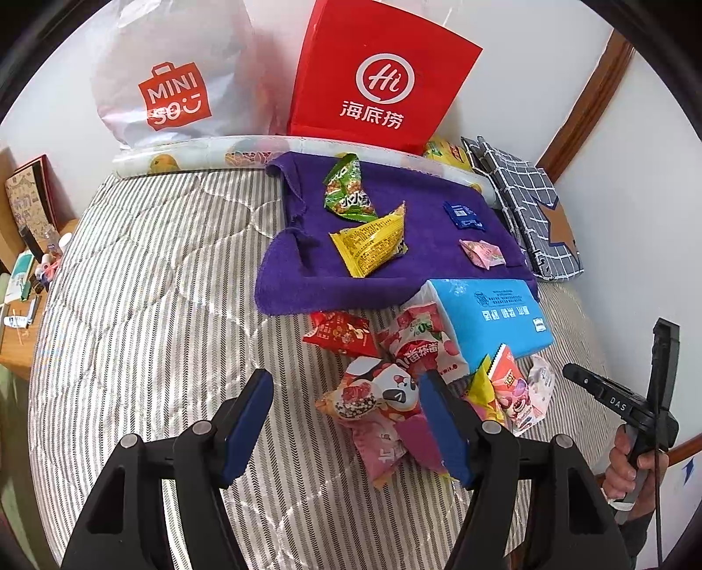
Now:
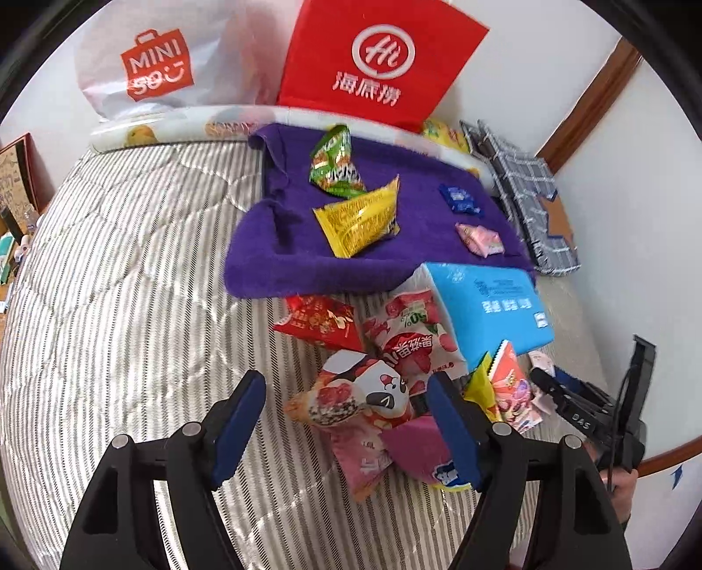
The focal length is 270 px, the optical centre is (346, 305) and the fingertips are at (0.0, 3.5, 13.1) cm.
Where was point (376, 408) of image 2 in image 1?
[391, 402]
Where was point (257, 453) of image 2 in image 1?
[288, 448]
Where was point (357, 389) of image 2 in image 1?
[374, 387]
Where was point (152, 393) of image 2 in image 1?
[193, 398]
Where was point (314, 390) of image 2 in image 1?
[339, 389]
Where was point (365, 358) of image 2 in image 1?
[381, 362]
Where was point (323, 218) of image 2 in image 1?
[339, 241]
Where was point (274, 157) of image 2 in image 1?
[291, 186]
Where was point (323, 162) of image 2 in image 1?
[336, 188]
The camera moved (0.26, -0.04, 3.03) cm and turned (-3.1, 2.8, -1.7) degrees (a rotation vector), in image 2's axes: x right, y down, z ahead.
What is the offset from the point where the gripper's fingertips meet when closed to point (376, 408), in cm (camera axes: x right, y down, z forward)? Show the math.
Same point in image 1: (391, 402)
Lens distortion: too large to triangulate
Depth ≈ 12.6 cm
Right of the camera ≈ 1.5 cm
Down from the camera ≈ 5.1 cm
From the fingertips = (right, down, depth) - fingertips = (1.5, 5.1, 12.6) - (0.0, 3.5, 13.1) = (1.5, 1.6, -0.5) cm
Would closing now pinch that exact spot? maybe
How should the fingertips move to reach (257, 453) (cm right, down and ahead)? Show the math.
Same point in image 1: (288, 448)
Lens distortion: too large to triangulate
Depth ≈ 14.5 cm
Right of the camera ≈ -5.6 cm
Down from the camera ≈ 9.4 cm
From the fingertips = (right, down, depth) - fingertips = (-5.6, 9.4, 14.5) - (0.0, 3.5, 13.1) = (-5.6, 5.9, 1.4) cm
Would closing now pinch that exact spot? no
